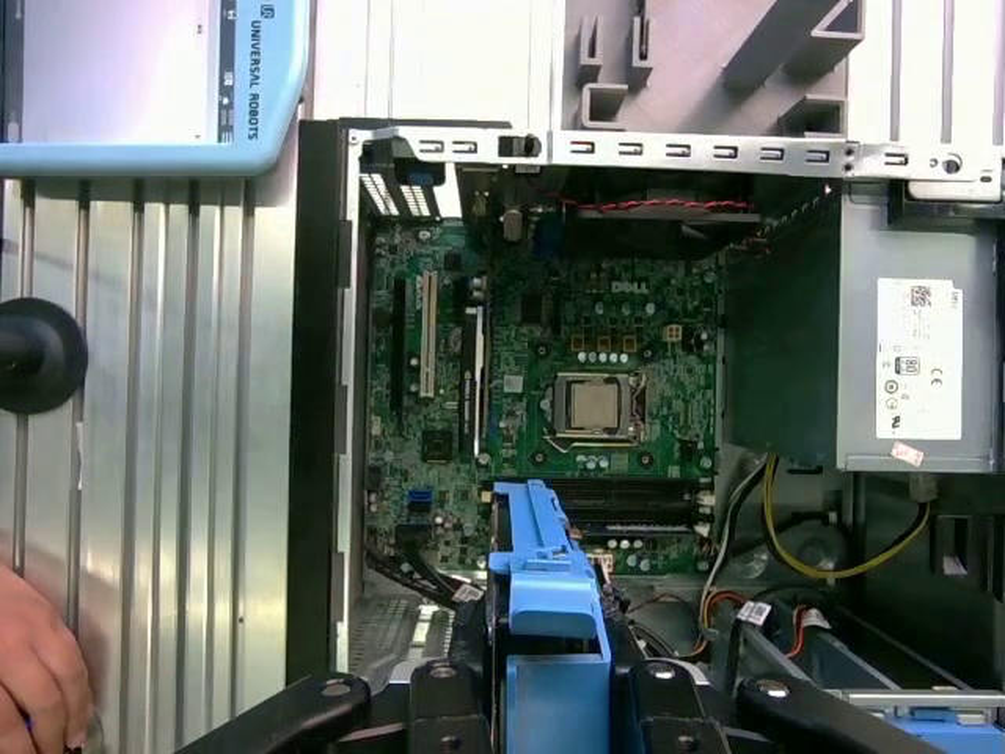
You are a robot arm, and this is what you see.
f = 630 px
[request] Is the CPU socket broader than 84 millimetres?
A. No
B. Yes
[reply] A
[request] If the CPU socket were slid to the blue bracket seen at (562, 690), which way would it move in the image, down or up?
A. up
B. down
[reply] B
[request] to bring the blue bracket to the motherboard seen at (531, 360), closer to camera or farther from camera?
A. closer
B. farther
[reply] B
